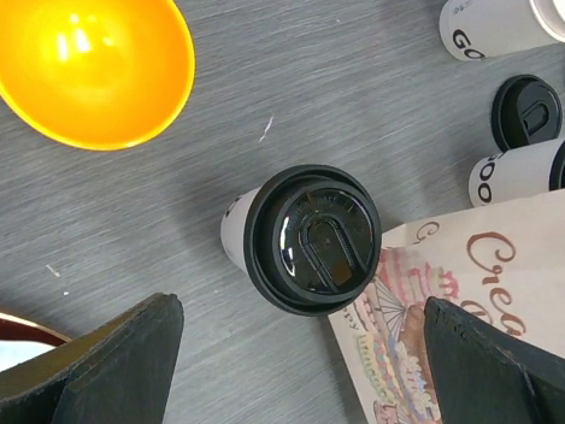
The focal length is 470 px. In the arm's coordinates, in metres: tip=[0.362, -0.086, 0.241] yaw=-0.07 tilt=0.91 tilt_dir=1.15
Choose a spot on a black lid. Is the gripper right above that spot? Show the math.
Black lid: at (525, 117)
Going straight down, the gripper lands at: (181, 257)
Gap right in the image: about 0.337 m
Gap up in the image: about 0.135 m
Image right, in the arm's axes = (cos(yaw), sin(yaw)) = (cos(-0.07), sin(-0.07)) = (0.998, -0.070)
Image up, in the arm's axes = (-sin(yaw), cos(yaw)) = (0.070, 0.998)
Move = gap right * image right + gap up * image up = 0.337 * (0.998, -0.070) + 0.135 * (0.070, 0.998) = (0.346, 0.111) m
Target = tip + move = (0.362, -0.086) + (0.346, 0.111) = (0.708, 0.025) m
Distance to move = sqrt(0.346^2 + 0.111^2) = 0.363 m
Lined up (within 0.02 m)? 0.363 >= 0.02, so no
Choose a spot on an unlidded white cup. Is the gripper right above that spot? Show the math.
Unlidded white cup: at (531, 1)
Going straight down, the gripper lands at: (181, 257)
Gap right in the image: about 0.229 m
Gap up in the image: about 0.186 m
Image right, in the arm's axes = (cos(yaw), sin(yaw)) = (cos(-0.07), sin(-0.07)) = (0.998, -0.070)
Image up, in the arm's axes = (-sin(yaw), cos(yaw)) = (0.070, 0.998)
Move = gap right * image right + gap up * image up = 0.229 * (0.998, -0.070) + 0.186 * (0.070, 0.998) = (0.242, 0.170) m
Target = tip + move = (0.362, -0.086) + (0.242, 0.170) = (0.604, 0.084) m
Distance to move = sqrt(0.242^2 + 0.170^2) = 0.296 m
Lined up (within 0.02 m)? 0.296 >= 0.02, so no
